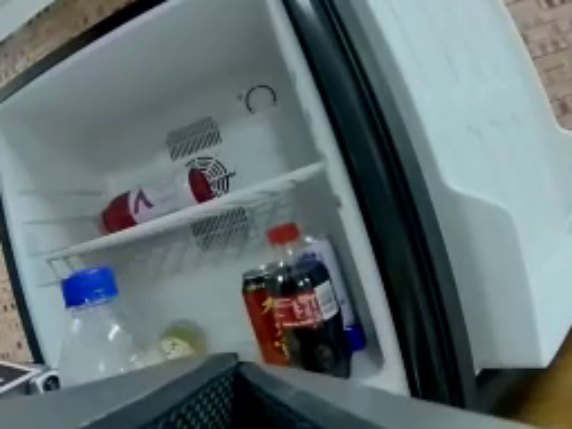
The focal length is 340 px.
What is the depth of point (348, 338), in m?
0.33
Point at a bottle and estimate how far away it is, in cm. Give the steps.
Pixel: (303, 299)
Endpoints: (273, 310), (334, 294)
Size in pixels = √((334 − 273)² + (310 − 294)²) = 63 px
Physical size ≈ 6.1 cm
Depth = focal length × physical size / size in pixels = 340 × 6.1 / 63 = 32.9 cm
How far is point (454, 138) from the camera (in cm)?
27.5
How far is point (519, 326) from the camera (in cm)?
18.7
